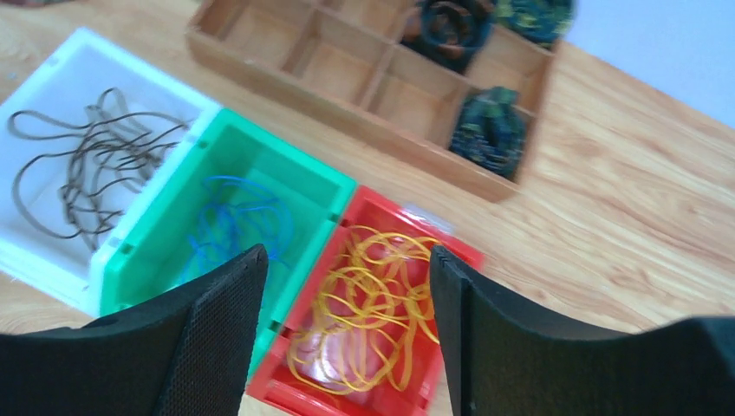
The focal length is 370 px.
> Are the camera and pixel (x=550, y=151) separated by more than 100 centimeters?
no
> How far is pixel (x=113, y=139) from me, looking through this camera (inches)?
12.5
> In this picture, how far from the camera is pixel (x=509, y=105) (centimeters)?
35.9
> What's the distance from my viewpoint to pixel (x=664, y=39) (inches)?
17.3
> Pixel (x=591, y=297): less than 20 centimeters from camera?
no
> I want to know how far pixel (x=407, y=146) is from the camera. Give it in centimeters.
36.3
